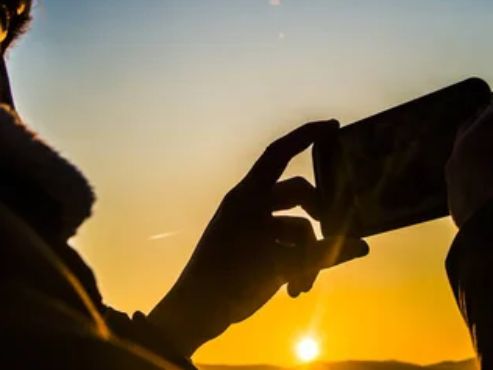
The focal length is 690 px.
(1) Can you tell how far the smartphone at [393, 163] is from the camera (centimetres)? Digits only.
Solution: 45.7
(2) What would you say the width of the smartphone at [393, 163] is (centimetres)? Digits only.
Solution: 8.3
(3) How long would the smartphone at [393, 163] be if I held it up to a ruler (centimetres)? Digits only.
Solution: 14.5
